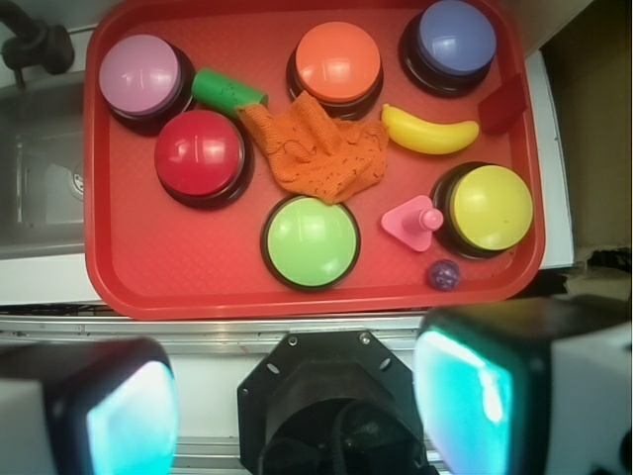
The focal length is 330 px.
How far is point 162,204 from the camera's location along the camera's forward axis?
29.0cm

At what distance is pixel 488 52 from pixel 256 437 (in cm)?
38.1

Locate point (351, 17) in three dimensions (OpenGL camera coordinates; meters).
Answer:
(0.049, 0.215, -0.301)

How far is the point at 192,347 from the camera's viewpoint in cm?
28.2

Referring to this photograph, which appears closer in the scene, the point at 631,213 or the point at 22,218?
the point at 631,213

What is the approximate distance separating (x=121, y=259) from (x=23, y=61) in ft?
0.673

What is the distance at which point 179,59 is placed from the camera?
0.268 m

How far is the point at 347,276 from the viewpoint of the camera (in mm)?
291

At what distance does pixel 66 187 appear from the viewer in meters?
0.288

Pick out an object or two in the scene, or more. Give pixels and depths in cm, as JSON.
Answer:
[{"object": "red tray", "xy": [198, 287], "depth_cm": 28.7}, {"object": "pink toy bolt", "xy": [414, 222], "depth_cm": 26.5}]

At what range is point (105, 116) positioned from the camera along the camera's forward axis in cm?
28.6

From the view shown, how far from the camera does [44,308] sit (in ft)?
0.941

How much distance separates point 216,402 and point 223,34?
33.8 cm

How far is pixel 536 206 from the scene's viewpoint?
280 millimetres

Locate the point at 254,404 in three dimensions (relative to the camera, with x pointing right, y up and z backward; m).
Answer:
(-0.037, -0.131, -0.260)

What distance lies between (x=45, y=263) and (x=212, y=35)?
0.262 metres
